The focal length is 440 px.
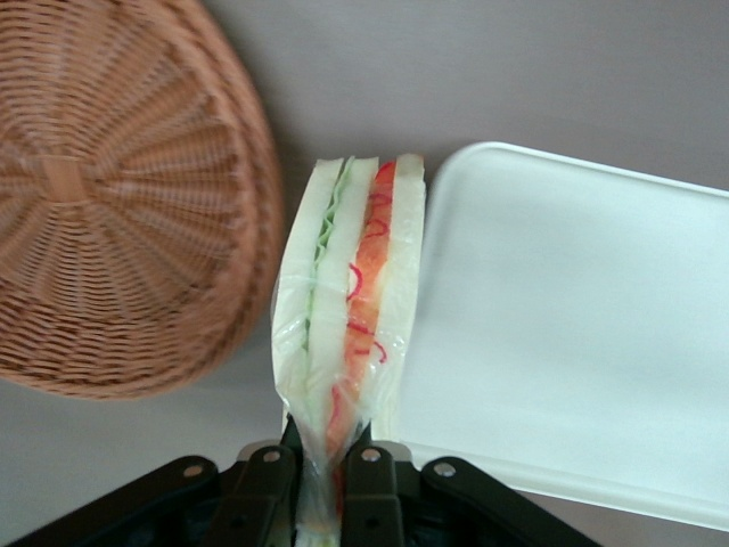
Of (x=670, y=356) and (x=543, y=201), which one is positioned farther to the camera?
(x=670, y=356)

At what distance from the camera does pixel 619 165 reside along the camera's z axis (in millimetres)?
271

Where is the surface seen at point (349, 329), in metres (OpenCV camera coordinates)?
(-0.006, 0.016, 0.140)

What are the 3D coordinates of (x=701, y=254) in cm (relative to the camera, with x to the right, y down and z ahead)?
(21.9, -1.6, 28.8)

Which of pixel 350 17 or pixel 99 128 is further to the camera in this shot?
pixel 99 128

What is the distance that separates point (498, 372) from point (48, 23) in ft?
1.19

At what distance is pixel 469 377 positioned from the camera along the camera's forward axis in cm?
34.0

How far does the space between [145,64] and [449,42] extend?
0.577ft

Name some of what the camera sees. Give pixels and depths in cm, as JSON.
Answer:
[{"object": "basket", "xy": [115, 205], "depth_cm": 29.1}, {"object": "tray", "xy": [570, 332], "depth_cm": 31.8}]

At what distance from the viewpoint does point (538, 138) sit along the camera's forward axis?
0.27 m

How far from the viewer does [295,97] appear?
26.8 cm

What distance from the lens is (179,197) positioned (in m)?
0.28

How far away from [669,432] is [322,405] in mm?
342

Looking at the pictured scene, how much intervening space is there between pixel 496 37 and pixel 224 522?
0.27 m

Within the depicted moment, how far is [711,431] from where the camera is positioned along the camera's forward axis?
0.34 meters

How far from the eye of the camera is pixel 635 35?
0.798ft

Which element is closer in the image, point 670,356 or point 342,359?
point 342,359

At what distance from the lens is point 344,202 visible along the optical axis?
16.9 cm
